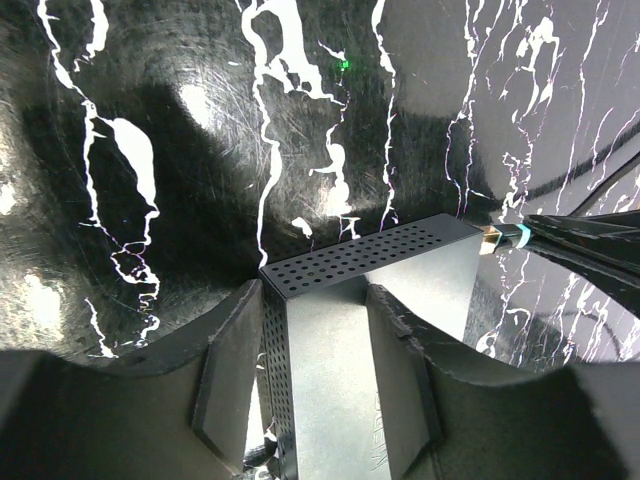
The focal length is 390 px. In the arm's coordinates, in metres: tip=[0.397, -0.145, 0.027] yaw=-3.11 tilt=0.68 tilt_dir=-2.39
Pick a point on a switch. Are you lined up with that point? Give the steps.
Switch: at (330, 350)
Going straight down, the gripper lands at: (316, 294)
Offset right in the picture ≈ 0.002 m
Offset up in the picture ≈ -0.022 m
Picture right, in the arm's axes = (cos(yaw), sin(yaw)) = (cos(-3.11), sin(-3.11)) = (-1.000, -0.032)
Picture up, in the arm's axes = (-sin(yaw), cos(yaw)) = (0.032, -1.000)
Move = offset right * picture right + offset up * picture up = 0.002 * (-1.000, -0.032) + (-0.022) * (0.032, -1.000) = (-0.003, 0.022) m
Goal = tip + move = (0.397, -0.145) + (-0.003, 0.022) = (0.394, -0.123) m
Distance to move = sqrt((-0.003)^2 + 0.022^2) = 0.022 m
Lined up (within 0.02 m)? 0.022 >= 0.02, so no
